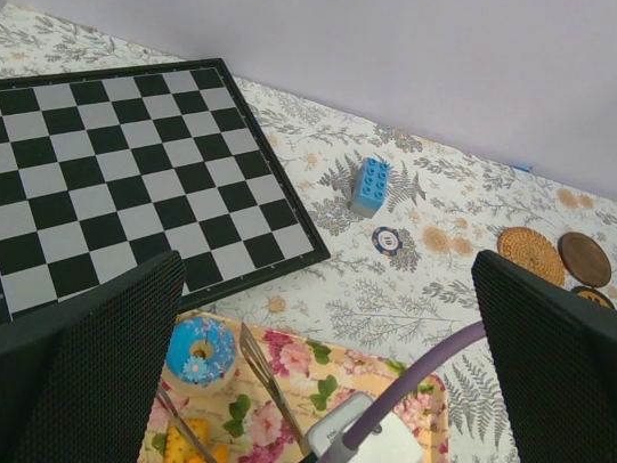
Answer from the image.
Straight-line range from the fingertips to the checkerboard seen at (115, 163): 43.7 cm.
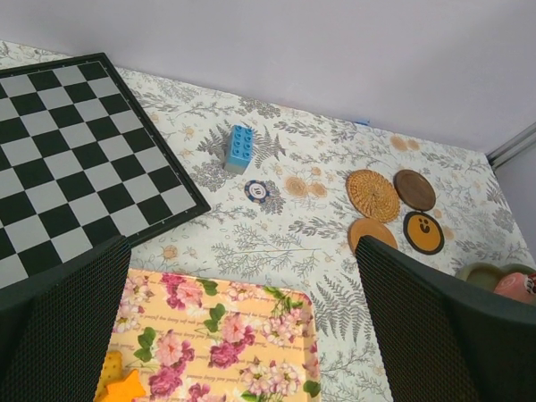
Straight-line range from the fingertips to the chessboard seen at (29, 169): 41.6 cm.
